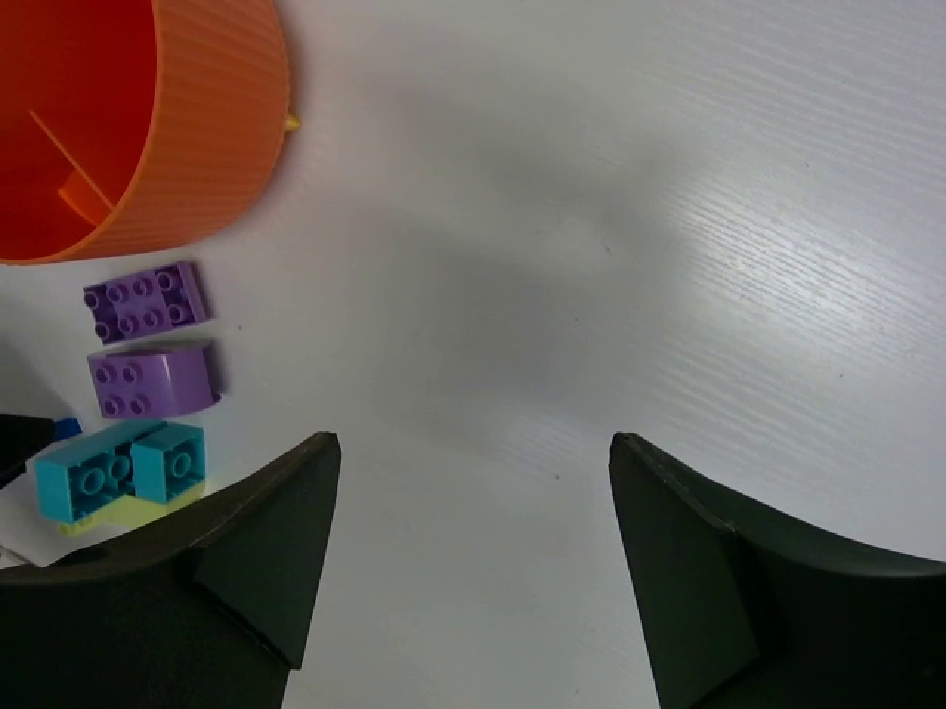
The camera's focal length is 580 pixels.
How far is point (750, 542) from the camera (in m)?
0.08
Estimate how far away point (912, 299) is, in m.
0.22
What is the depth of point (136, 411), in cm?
28.1
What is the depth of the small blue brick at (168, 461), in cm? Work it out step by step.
Actual size ≈ 3.9 cm
Edge pixels: (166, 427), (171, 501)
Apparent size = √((171 - 166)² + (501 - 427)²) = 74 px
Distance = focal length × actual size / apparent size = 580 × 3.9 / 74 = 30.6 cm
